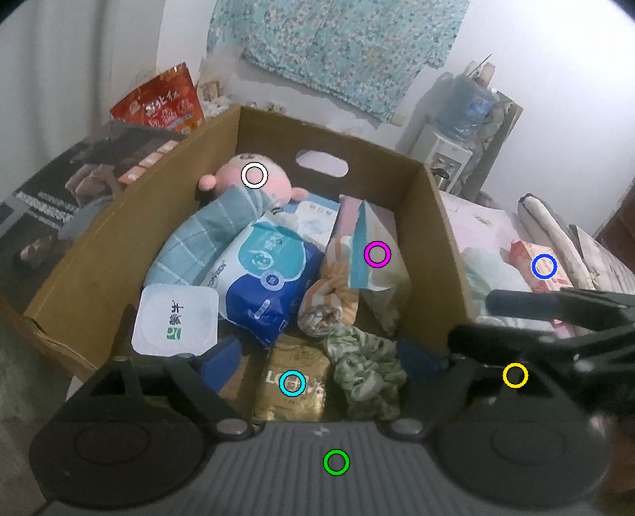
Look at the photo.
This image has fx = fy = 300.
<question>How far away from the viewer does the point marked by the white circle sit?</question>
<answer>0.319 m</answer>
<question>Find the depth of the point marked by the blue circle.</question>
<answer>0.446 m</answer>
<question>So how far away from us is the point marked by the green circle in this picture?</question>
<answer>0.050 m</answer>
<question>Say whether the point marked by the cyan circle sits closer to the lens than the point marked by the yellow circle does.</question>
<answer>no</answer>
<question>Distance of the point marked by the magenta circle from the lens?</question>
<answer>0.268 m</answer>
